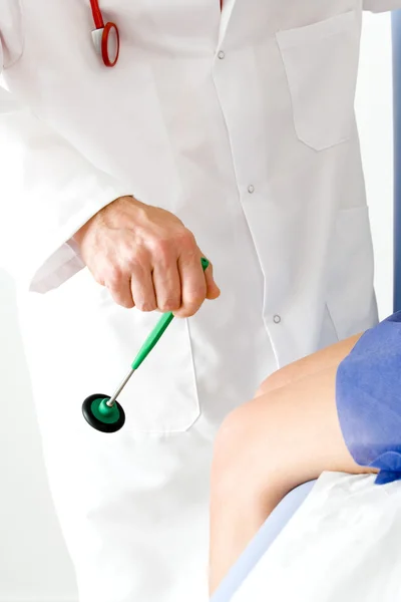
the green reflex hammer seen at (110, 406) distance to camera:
145.9 cm
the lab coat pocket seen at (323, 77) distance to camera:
166.3 cm
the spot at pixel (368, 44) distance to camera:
211.2 cm
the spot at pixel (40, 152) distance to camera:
146.9 cm
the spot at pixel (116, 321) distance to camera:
162.3 cm
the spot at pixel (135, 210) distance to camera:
139.5 cm
